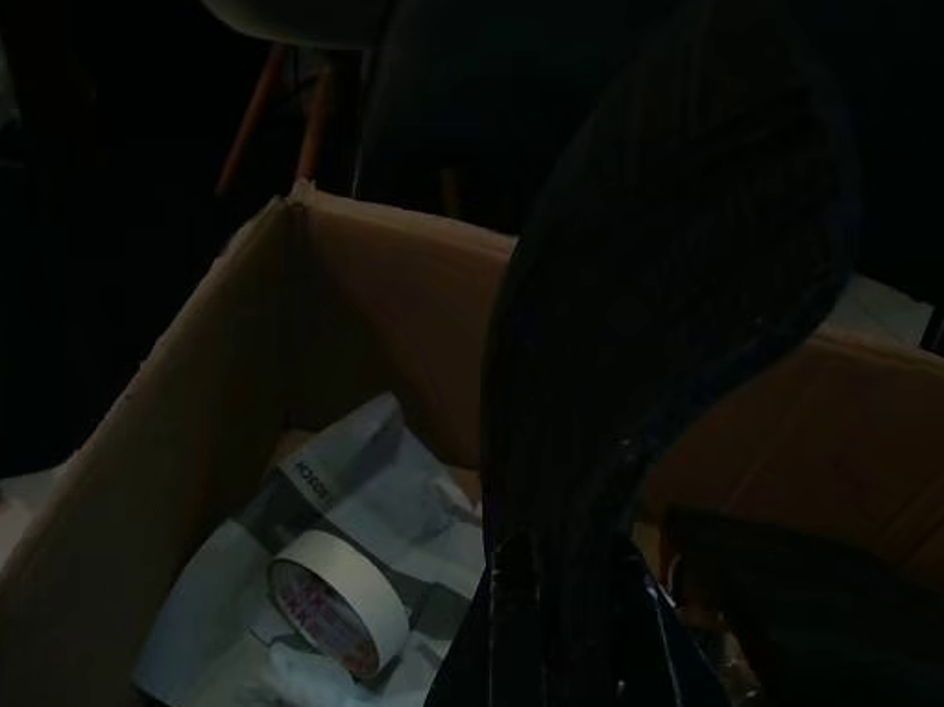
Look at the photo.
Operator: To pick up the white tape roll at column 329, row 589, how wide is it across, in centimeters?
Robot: 7.4
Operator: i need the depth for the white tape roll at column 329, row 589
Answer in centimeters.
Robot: 36.8
